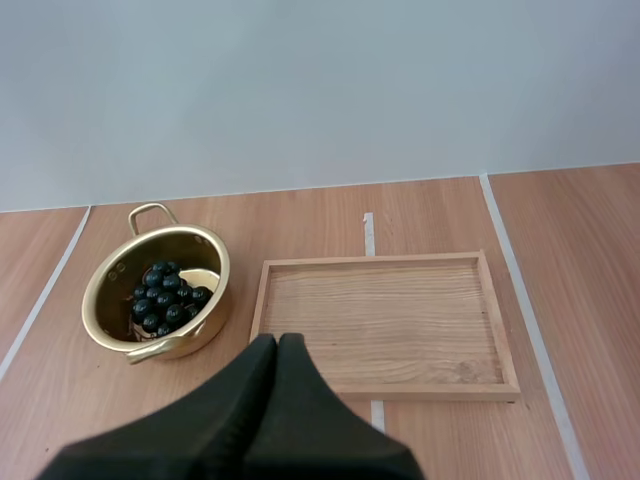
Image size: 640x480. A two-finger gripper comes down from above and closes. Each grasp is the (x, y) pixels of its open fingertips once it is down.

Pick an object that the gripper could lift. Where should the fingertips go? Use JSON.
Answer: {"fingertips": [[371, 254], [371, 275]]}

